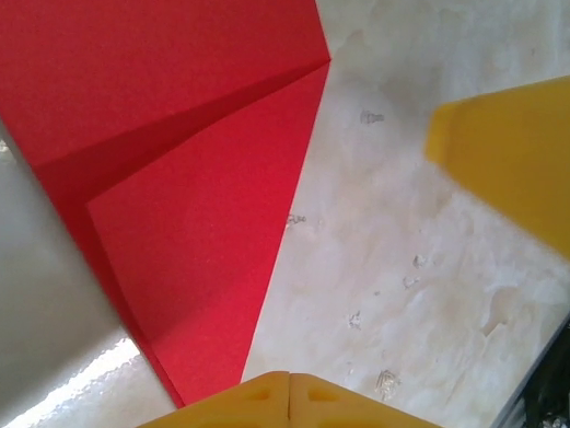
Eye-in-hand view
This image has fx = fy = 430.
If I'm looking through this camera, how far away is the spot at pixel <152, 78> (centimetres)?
Approx. 11.0 cm.
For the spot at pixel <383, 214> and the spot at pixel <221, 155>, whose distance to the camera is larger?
The spot at pixel <383, 214>.
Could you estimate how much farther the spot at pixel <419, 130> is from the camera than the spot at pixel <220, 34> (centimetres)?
Approx. 6.4 cm.
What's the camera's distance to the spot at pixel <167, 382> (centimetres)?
Approx. 12.0 cm.
